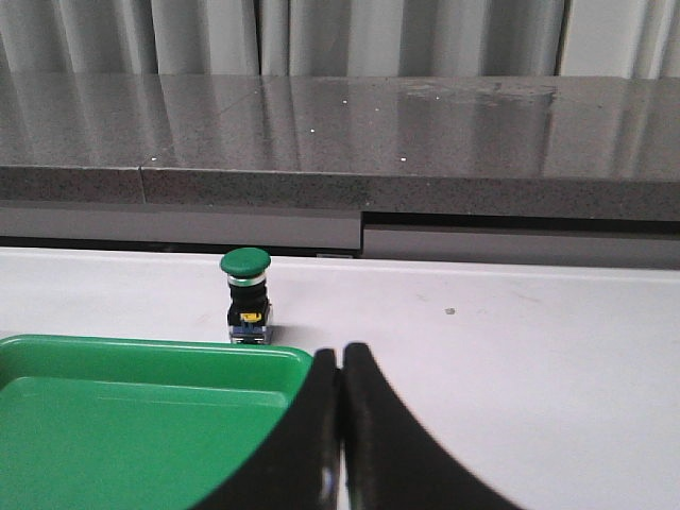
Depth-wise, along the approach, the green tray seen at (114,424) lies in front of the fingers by 186 mm.
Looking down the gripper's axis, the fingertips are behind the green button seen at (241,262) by 265 mm.
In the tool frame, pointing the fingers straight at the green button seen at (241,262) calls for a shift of 77 mm left and 82 mm down.
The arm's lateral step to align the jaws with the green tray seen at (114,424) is 152 mm left.
